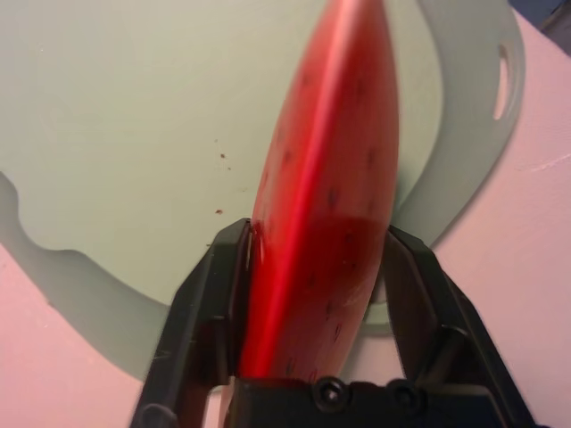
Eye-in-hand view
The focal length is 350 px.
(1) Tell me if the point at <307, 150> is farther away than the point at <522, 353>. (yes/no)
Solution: no
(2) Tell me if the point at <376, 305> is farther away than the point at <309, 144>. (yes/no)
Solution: yes
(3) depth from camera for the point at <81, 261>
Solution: 165 millimeters
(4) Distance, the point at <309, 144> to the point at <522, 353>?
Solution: 122 millimeters
